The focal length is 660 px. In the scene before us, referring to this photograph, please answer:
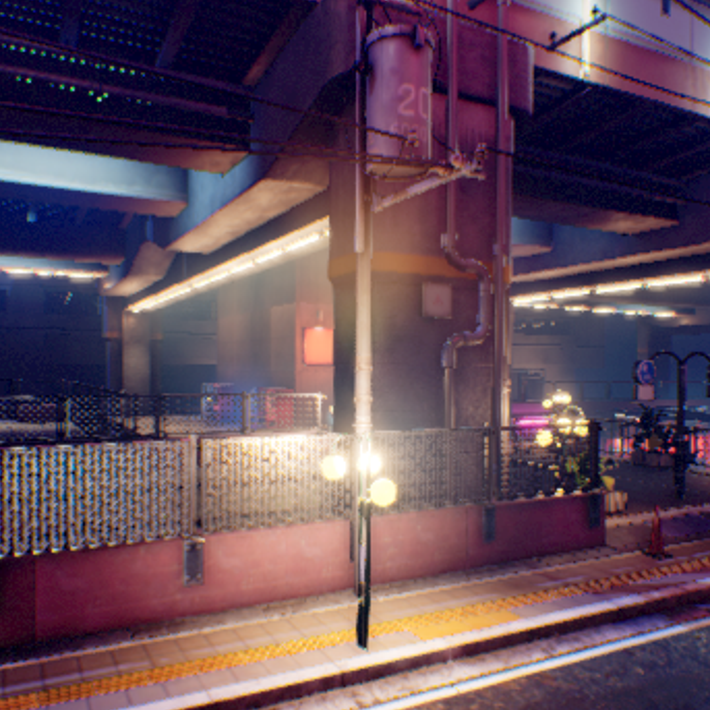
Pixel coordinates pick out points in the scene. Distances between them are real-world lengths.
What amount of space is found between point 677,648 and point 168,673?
234 inches

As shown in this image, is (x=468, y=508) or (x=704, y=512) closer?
(x=468, y=508)

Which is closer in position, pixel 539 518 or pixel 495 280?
pixel 539 518

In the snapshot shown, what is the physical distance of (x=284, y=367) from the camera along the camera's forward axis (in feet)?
99.2

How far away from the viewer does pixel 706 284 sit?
4608 centimetres

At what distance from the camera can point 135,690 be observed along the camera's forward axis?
631 cm

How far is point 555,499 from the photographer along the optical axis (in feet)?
36.1

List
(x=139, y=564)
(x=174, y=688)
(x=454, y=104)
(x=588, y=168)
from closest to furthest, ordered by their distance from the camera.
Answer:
(x=174, y=688)
(x=139, y=564)
(x=454, y=104)
(x=588, y=168)

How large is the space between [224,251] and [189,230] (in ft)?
6.74

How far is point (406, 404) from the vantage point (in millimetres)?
11425

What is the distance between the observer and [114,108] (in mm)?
13268

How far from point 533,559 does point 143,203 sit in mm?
14722

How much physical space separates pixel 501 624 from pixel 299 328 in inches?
866

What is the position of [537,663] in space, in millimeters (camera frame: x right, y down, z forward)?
(2090, 3546, 7408)

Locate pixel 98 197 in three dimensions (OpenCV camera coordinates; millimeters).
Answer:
(-7138, -4332, 18742)

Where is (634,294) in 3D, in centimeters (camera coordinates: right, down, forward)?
(1864, -389, 4421)

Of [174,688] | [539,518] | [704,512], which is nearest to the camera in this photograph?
[174,688]

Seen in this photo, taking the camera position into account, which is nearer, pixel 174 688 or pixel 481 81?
pixel 174 688

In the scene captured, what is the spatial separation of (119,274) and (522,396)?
24721mm

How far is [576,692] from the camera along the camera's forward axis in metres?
6.73

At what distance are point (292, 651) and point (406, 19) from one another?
9931 mm

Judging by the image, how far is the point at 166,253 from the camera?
1050 inches

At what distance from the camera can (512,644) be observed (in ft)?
25.7
